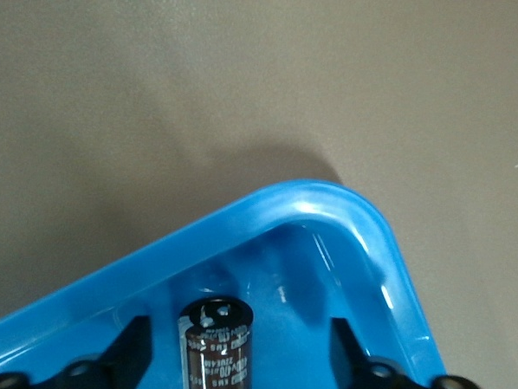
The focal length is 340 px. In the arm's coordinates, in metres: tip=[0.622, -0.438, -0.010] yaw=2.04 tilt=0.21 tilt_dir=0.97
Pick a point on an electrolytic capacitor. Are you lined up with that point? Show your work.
Electrolytic capacitor: at (216, 351)
Spot straight below the gripper: (240, 338)
Gap right in the picture: about -0.010 m
Gap up in the picture: about 0.021 m (measured parallel to the ground, though from here the point appears below the landing spot)
Picture right, in the arm's axes = (cos(yaw), sin(yaw)) = (cos(2.04), sin(2.04)) = (-0.452, 0.892)
Picture up, in the arm's axes = (-sin(yaw), cos(yaw)) = (-0.892, -0.452)
Move = gap right * picture right + gap up * picture up = -0.010 * (-0.452, 0.892) + 0.021 * (-0.892, -0.452) = (-0.014, -0.018) m
Goal = tip + move = (0.622, -0.438) + (-0.014, -0.018) = (0.608, -0.456) m
Distance to move = sqrt((-0.014)^2 + (-0.018)^2) = 0.023 m
Lined up (within 0.02 m)? 0.023 >= 0.02, so no
